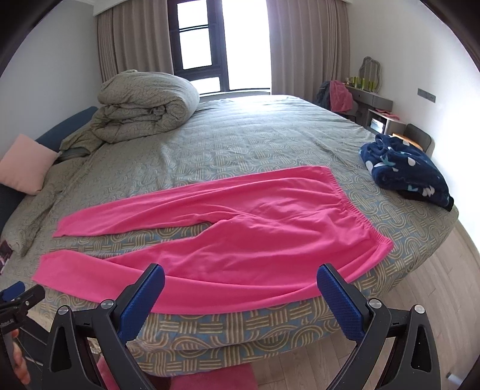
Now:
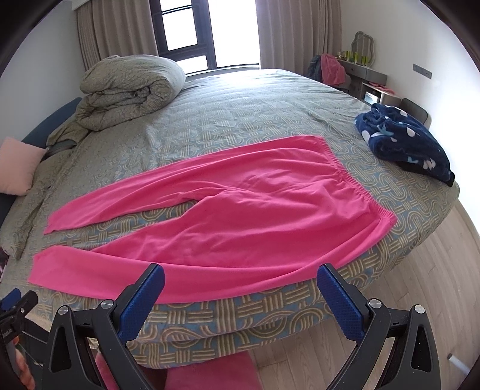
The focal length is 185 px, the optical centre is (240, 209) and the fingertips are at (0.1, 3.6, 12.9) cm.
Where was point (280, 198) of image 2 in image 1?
[287, 224]
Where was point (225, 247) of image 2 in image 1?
[237, 266]
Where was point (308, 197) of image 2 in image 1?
[313, 224]
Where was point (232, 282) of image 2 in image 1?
[242, 298]
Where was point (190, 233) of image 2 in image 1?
[204, 252]
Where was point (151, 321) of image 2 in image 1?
[163, 330]
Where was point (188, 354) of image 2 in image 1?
[195, 363]
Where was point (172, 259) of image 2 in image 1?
[187, 275]
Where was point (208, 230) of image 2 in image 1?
[222, 251]
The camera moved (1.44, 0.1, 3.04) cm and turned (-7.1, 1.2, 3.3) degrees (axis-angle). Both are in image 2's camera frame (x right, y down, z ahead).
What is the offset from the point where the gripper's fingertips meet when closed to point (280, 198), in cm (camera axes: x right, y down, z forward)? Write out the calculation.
In image 1: (287, 224)
Lens distortion: small
Without the rotation = (287, 224) rotated by (7.1, -1.2, -3.3) degrees = (283, 198)
Shift in x = 283 - 280 = 3 px, too small to triangulate
Depth ≈ 32.0 cm
Right of the camera = (x - centre x) × depth / focal length = (280 - 240) × 32.0 / 185 = 6.9 cm
Down from the camera = (y - centre y) × depth / focal length = (198 - 209) × 32.0 / 185 = -1.9 cm
Offset = (right, down, depth) - fingertips = (6.9, -1.9, 32.0) - (0.1, 3.6, 12.9) = (6.8, -5.5, 19.1) cm
Would closing now pinch that exact spot? no
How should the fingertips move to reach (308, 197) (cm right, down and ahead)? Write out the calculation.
In image 1: (313, 224)
Lens distortion: small
Without the rotation = (313, 224) rotated by (7.1, -1.2, -3.3) degrees = (309, 197)
Shift in x = 309 - 308 = 1 px, too small to triangulate
Depth ≈ 29.8 cm
Right of the camera ≈ 11.4 cm
Down from the camera ≈ -2.1 cm
Offset = (right, down, depth) - fingertips = (11.4, -2.1, 29.8) - (0.1, 3.6, 12.9) = (11.3, -5.7, 16.9) cm
Would closing now pinch that exact spot? no
